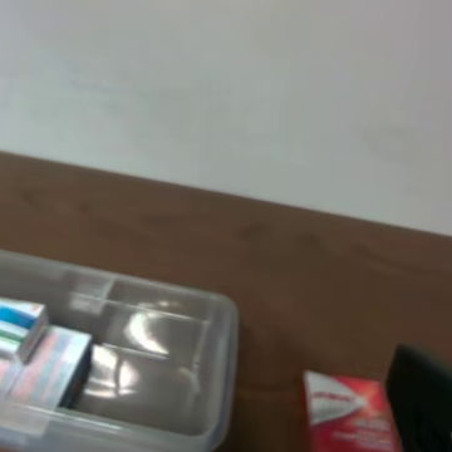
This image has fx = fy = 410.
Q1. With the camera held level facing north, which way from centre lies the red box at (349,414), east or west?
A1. East

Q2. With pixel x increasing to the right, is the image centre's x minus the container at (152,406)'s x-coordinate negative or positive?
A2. Positive

